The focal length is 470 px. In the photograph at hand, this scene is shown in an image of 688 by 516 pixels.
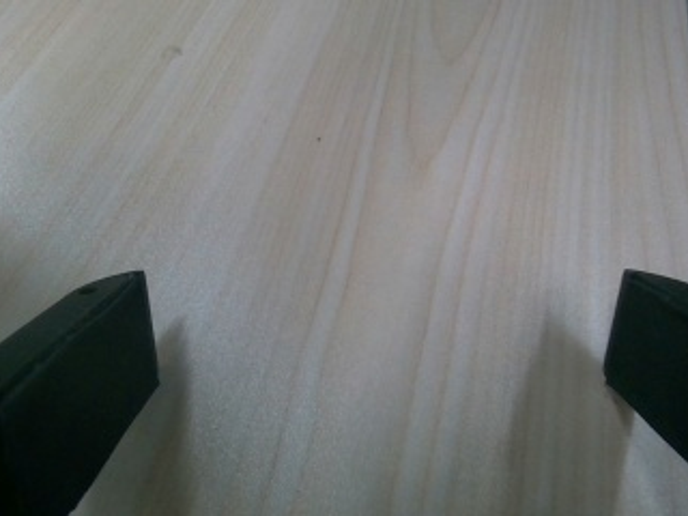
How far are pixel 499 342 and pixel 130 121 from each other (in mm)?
111

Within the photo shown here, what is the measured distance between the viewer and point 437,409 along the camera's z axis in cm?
9.5

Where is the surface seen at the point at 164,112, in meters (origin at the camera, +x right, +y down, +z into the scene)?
(-0.050, -0.040, 0.128)

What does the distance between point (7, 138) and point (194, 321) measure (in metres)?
0.076

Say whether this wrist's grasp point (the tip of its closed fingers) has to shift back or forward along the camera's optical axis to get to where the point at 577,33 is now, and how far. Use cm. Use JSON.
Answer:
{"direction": "forward", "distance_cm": 3.3}

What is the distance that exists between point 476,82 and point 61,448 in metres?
0.131

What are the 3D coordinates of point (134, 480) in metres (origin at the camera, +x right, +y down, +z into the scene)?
(-0.040, 0.042, 0.087)

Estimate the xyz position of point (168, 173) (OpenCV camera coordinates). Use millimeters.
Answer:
(-45, -22, 119)

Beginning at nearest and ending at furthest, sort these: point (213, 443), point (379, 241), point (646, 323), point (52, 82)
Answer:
point (646, 323) → point (213, 443) → point (379, 241) → point (52, 82)

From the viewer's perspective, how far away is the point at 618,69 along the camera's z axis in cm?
14.0

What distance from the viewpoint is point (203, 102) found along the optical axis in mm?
130

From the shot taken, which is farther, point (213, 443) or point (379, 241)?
point (379, 241)

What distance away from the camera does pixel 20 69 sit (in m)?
0.134

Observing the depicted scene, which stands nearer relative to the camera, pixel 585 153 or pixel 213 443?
pixel 213 443

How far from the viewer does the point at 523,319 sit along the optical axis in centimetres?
10.4

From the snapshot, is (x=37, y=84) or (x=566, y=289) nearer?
(x=566, y=289)

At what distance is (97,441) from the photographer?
0.220ft

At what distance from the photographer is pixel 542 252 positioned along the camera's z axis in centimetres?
11.2

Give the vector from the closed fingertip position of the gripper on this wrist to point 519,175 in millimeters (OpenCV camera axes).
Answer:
(38, -29, 8)

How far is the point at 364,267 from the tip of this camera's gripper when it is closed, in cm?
0.8

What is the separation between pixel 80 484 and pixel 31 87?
0.385 feet

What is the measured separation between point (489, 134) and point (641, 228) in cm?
4.5

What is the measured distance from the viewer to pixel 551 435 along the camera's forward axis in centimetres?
9.4

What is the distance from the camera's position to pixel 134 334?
77mm

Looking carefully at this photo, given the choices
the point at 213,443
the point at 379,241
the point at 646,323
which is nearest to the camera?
the point at 646,323

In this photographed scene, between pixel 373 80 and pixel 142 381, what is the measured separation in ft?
0.329

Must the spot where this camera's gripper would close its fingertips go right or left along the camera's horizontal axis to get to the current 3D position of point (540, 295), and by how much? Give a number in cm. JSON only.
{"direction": "right", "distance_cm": 3.8}
